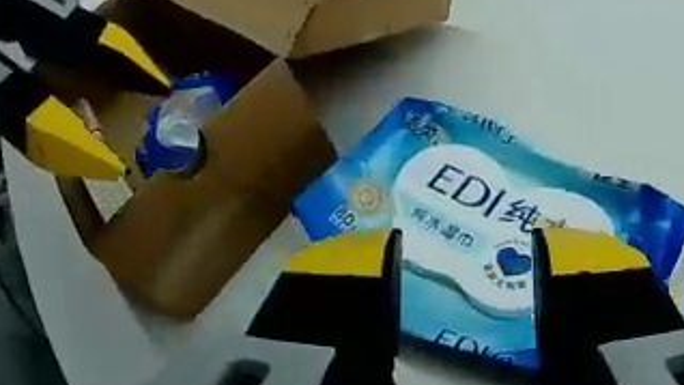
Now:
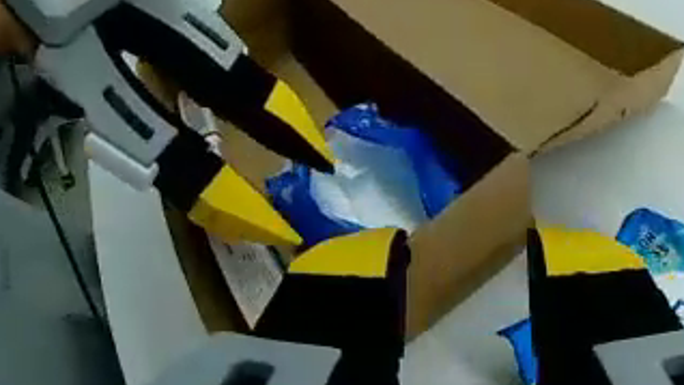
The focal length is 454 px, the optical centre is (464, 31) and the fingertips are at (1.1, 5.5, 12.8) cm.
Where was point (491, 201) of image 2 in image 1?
[263, 97]
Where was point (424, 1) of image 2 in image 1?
out of view
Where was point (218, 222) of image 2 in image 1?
[46, 145]
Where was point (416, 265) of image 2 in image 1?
[213, 160]
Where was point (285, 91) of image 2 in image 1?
[117, 30]
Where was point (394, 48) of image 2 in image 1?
[212, 18]
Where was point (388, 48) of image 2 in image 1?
[208, 20]
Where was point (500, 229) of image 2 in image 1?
[281, 122]
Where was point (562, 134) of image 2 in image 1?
[302, 34]
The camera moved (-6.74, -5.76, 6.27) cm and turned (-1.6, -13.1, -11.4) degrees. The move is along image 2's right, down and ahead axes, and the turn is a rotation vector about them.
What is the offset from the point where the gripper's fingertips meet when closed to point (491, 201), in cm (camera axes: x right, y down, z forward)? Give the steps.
Match in image 1: (263, 97)
Lens distortion: significant, but it mostly cancels in the depth
Without the rotation = (263, 97) rotated by (1.6, 13.1, 11.4) degrees = (370, 52)
Disparity in y = 52 - 201 = -149 px
Pixels from centre = 52 - 31 = 21 px
Depth = (focal length * move down - pixels from centre * move ahead) / disparity = (454 * (-5.76) - 21 * 6.27) / (-149) = (-2615.04 - 131.67) / (-149) = -2746.71 / (-149) = 18.4 cm
Right of the camera ≈ 1.1 cm
Down from the camera ≈ 7.3 cm
From the fingertips = (right, down, depth) - fingertips = (1.1, 7.3, 18.4) - (1.1, 5.5, 12.8) = (0.0, 1.8, 5.6) cm
Between the fingers? no
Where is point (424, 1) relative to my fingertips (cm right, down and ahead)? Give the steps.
Match in image 1: out of view, so can't triangulate
Estimated depth ≈ 35.1 cm
Right of the camera = (x - centre x) * depth / focal length = (424 - 464) * 35.1 / 454 = -3.1 cm
Down from the camera = (y - centre y) * depth / focal length = (1 - 31) * 35.1 / 454 = -2.3 cm
From the fingertips = (right, down, depth) - fingertips = (-3.1, -2.3, 35.1) - (1.1, 5.5, 12.8) = (-4.2, -7.8, 22.3) cm
Between the fingers? no
